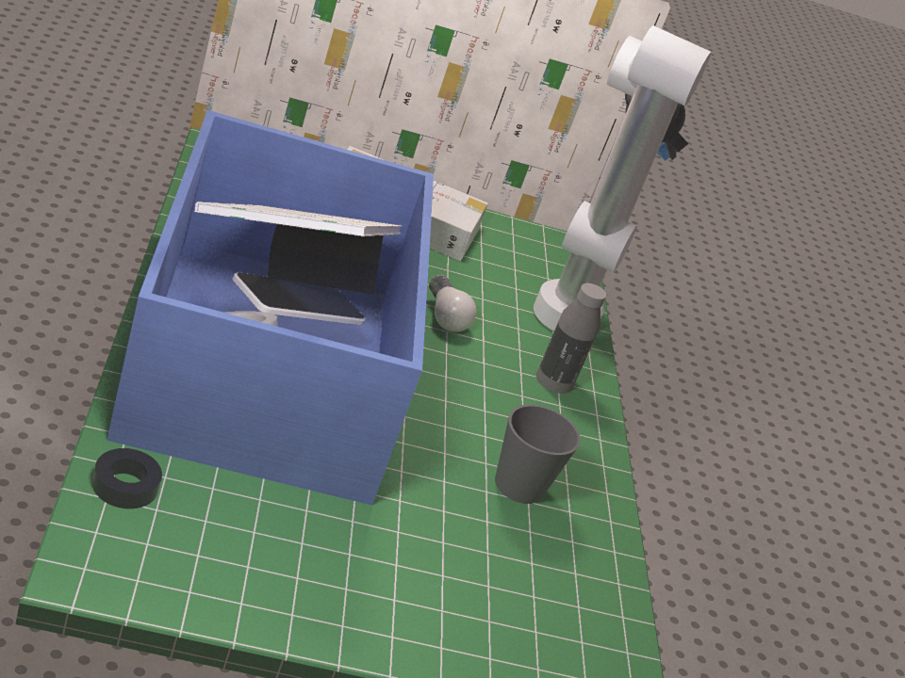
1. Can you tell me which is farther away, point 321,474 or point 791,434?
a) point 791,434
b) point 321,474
a
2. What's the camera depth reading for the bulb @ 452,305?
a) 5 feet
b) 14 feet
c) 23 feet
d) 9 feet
a
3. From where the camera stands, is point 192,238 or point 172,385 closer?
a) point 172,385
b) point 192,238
a
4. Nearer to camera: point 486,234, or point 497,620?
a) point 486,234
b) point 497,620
b
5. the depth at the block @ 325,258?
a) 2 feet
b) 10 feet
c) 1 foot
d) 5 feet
d
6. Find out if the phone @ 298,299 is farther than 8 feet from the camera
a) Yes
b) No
b
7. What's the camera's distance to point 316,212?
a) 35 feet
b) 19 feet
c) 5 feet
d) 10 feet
c
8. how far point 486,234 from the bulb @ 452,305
1 foot
